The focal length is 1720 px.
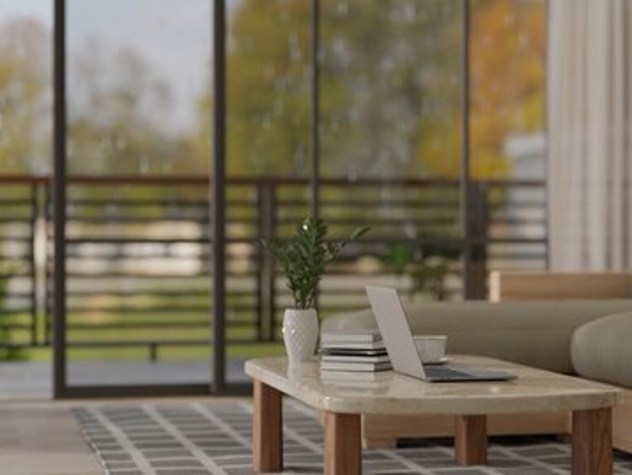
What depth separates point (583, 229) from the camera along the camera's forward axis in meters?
8.06

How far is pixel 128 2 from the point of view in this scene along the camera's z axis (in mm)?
8873

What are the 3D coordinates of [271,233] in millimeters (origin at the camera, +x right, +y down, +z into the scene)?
(-242, -24, 9470)

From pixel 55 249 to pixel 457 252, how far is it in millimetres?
2064

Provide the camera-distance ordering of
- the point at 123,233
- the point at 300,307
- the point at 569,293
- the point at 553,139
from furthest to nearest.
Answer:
the point at 123,233 > the point at 553,139 > the point at 569,293 > the point at 300,307

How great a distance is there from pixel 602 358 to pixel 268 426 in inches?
44.2

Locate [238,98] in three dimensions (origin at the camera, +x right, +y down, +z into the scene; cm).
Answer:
(-42, -75, 928)

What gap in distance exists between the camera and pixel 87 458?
5623 millimetres

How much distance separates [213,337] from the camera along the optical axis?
7866 mm

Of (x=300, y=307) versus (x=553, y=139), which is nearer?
(x=300, y=307)

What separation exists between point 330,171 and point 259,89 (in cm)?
59

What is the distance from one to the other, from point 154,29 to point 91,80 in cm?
48

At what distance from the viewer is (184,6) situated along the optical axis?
29.3ft

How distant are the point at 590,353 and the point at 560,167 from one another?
259 cm

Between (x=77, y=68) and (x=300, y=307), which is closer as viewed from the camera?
(x=300, y=307)

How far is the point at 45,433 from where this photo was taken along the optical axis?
6.43 m

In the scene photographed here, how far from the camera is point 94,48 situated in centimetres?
872

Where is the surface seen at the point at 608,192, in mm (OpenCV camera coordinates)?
(1373, -212, 8050)

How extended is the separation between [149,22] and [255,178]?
1.06 meters

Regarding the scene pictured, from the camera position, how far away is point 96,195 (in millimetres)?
9464

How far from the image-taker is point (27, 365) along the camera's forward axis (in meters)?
9.71

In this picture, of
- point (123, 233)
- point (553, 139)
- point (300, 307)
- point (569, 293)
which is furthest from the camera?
point (123, 233)
